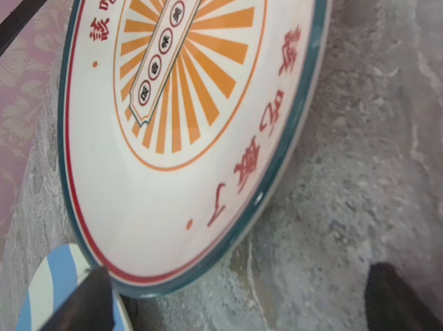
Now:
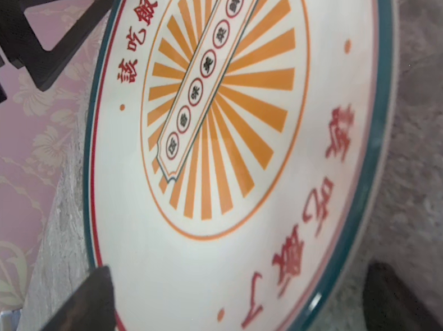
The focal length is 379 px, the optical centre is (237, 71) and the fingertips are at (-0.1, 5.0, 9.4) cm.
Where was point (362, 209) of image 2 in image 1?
[304, 101]
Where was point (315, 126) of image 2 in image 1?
[271, 52]
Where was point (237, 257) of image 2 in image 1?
[204, 176]
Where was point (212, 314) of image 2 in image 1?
[182, 225]
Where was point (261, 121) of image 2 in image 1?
[225, 58]
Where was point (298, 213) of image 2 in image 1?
[256, 126]
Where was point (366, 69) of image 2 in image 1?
out of view
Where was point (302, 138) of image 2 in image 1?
[261, 64]
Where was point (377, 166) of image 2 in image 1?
[315, 64]
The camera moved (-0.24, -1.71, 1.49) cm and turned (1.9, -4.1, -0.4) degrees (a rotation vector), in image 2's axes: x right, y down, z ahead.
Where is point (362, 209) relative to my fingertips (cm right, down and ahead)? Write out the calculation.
Same point in image 1: (304, 101)
Lens distortion: small
With the camera's turn undone = (304, 101) rotated by (-1.9, 4.1, 0.4) degrees = (332, 115)
Shift in y = 115 - 209 = -94 px
Pixels from centre = 115 - 71 = 44 px
Depth = (focal length * move down - pixels from centre * move ahead) / shift = (379 * (-1.71) - 44 * 1.49) / (-94) = (-648.09 - 65.56) / (-94) = -713.65 / (-94) = 7.6 cm
Right of the camera ~ 2.5 cm
Down from the camera ~ 2.6 cm
From the fingertips = (right, down, depth) - fingertips = (2.5, 2.6, 7.6) - (-0.1, 5.0, 9.4) = (2.6, -2.4, -1.8) cm
Between the fingers? no
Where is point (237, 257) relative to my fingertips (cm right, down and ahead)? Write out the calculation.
Same point in image 1: (204, 176)
Lens distortion: small
With the camera's turn undone = (204, 176) rotated by (-1.9, 4.1, 0.4) degrees = (230, 189)
Shift in y = 189 - 257 = -68 px
Pixels from centre = 189 - 71 = 118 px
Depth = (focal length * move down - pixels from centre * move ahead) / shift = (379 * (-1.71) - 118 * 1.49) / (-68) = (-648.09 - 175.82) / (-68) = -823.91 / (-68) = 12.1 cm
Right of the camera ~ 0.0 cm
Down from the camera ~ 5.6 cm
From the fingertips = (right, down, depth) - fingertips = (0.0, 5.6, 12.1) - (-0.1, 5.0, 9.4) = (0.1, 0.6, 2.7) cm
Between the fingers? no
